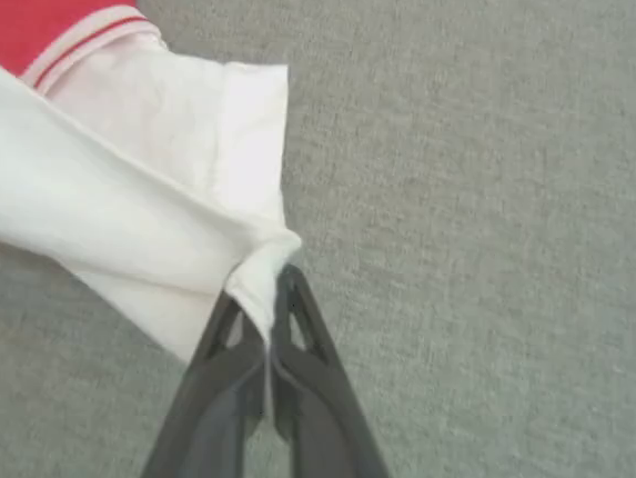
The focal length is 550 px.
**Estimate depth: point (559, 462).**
145mm

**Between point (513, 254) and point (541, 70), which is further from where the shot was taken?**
point (541, 70)

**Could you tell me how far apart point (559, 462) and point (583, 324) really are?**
39mm

